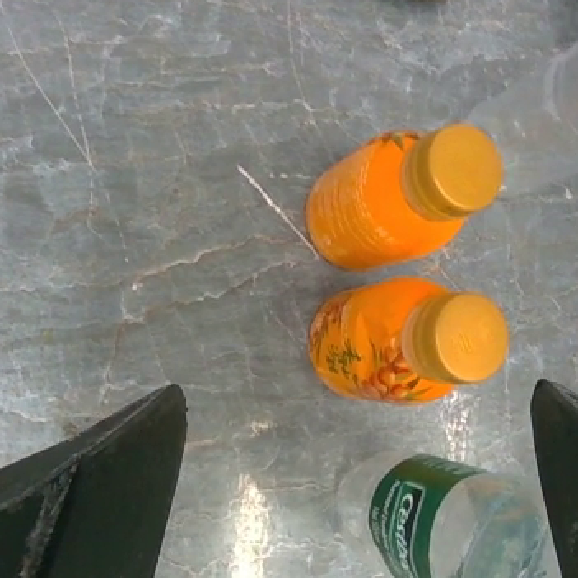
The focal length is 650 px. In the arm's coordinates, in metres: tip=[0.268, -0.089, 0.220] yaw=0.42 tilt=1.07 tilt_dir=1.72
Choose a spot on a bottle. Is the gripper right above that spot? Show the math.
Bottle: at (397, 341)
Going straight down, the gripper lands at: (187, 400)
Error right in the image ≈ 0.076 m
Error up in the image ≈ 0.026 m
Image right, in the arm's axes = (cos(yaw), sin(yaw)) = (cos(0.42), sin(0.42)) = (0.913, 0.408)
Image up, in the arm's axes = (-sin(yaw), cos(yaw)) = (-0.408, 0.913)
Move = error right × image right + error up × image up = 0.076 × (0.913, 0.408) + 0.026 × (-0.408, 0.913) = (0.059, 0.055) m
New position = tip + move = (0.268, -0.089) + (0.059, 0.055) = (0.327, -0.034) m
Length of the move = √(0.059² + 0.055²) = 0.081 m
Lined up (within 0.02 m)? 0.081 ≥ 0.02, so no
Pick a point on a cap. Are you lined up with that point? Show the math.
Cap: at (452, 168)
Going straight down, the gripper lands at: (187, 400)
Error right in the image ≈ 0.085 m
Error up in the image ≈ 0.098 m
Image right, in the arm's axes = (cos(yaw), sin(yaw)) = (cos(0.42), sin(0.42)) = (0.913, 0.408)
Image up, in the arm's axes = (-sin(yaw), cos(yaw)) = (-0.408, 0.913)
Move = error right × image right + error up × image up = 0.085 × (0.913, 0.408) + 0.098 × (-0.408, 0.913) = (0.038, 0.124) m
New position = tip + move = (0.268, -0.089) + (0.038, 0.124) = (0.306, 0.035) m
Length of the move = √(0.038² + 0.124²) = 0.130 m
Lined up (within 0.02 m)? 0.130 ≥ 0.02, so no
